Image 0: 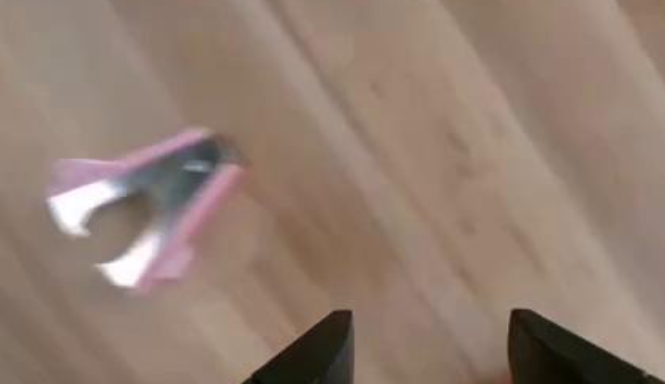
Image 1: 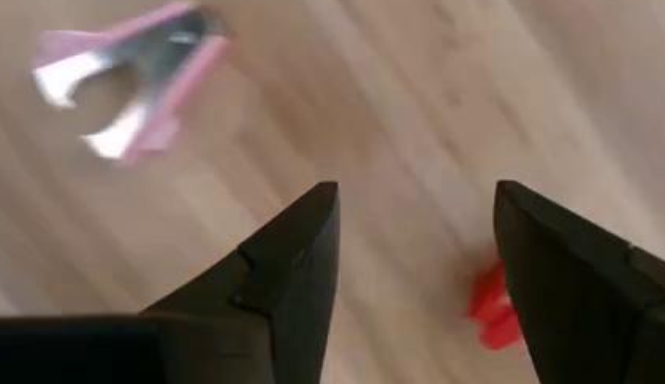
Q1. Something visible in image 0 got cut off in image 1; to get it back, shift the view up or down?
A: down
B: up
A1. B

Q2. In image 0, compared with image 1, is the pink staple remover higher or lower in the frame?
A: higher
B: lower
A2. B

